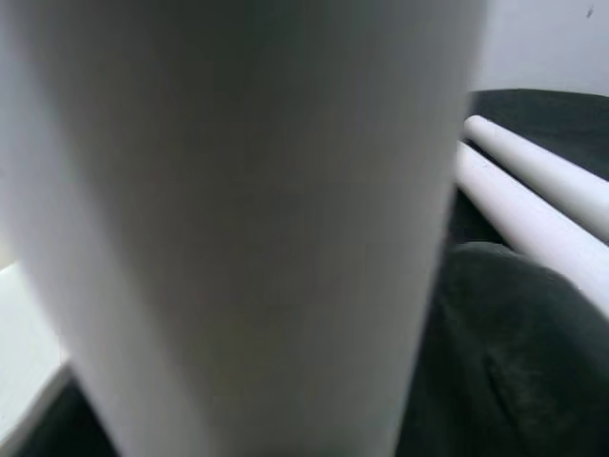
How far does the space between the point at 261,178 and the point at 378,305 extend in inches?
0.97

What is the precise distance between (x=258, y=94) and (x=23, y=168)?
0.034 metres

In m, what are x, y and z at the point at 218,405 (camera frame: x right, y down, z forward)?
(-0.011, 0.024, 0.050)

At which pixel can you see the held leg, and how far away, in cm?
(238, 229), 4.1 cm

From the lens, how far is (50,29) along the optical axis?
0.121 feet

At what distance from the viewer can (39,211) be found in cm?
5.0

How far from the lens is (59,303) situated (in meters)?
0.057

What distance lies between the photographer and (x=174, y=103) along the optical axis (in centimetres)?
3.6

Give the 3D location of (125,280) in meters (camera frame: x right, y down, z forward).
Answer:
(-0.021, 0.007, 0.046)

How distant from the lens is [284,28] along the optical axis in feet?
0.111

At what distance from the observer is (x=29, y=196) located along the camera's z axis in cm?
5.0

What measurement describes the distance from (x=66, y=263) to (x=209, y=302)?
0.074ft

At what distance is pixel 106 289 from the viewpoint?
0.158ft

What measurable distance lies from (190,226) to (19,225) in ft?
0.108

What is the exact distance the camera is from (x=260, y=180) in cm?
3.8
